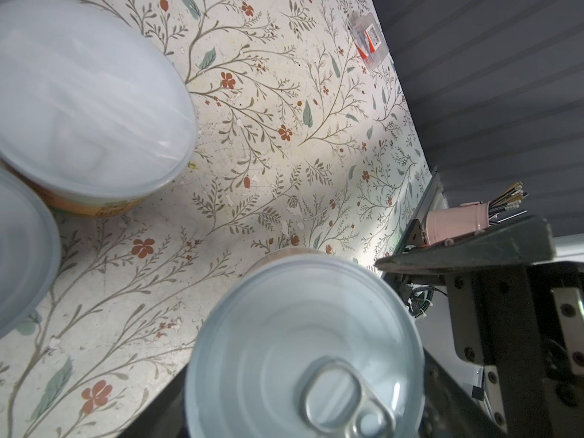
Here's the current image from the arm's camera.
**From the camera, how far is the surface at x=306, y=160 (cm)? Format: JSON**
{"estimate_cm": 30.3}

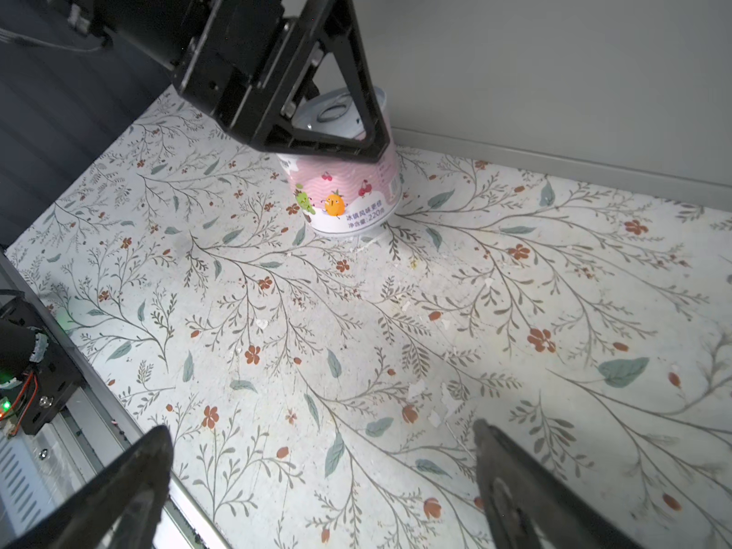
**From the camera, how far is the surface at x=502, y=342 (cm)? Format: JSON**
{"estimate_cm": 26.5}

